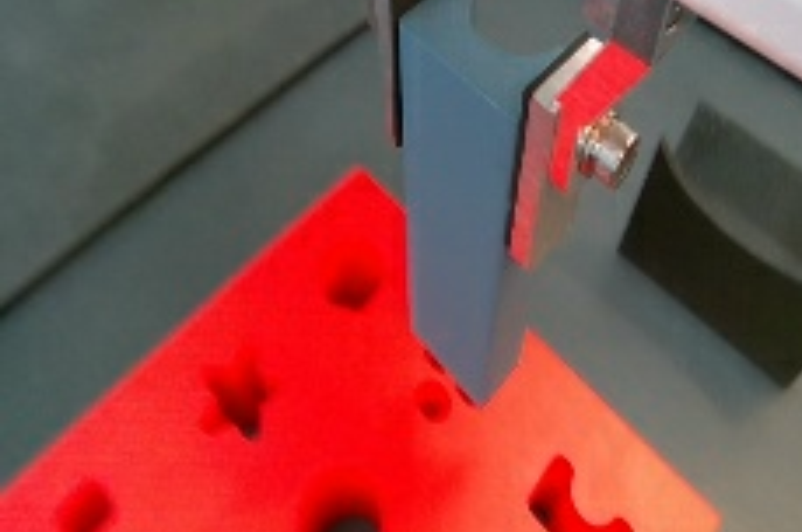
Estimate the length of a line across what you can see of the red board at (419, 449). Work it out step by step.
Real size: about 26.0 cm
Edge pixels: (50, 449), (649, 449)
Size in pixels = 649 - 50 = 599 px
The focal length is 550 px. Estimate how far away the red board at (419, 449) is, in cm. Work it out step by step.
Distance = focal length * real size / size in pixels = 550 * 26.0 / 599 = 23.9 cm
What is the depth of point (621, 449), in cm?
24.7
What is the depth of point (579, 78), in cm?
10.3
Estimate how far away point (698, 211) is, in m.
0.31
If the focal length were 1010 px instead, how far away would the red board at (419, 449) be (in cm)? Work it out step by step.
Distance = focal length * real size / size in pixels = 1010 * 26.0 / 599 = 43.8 cm
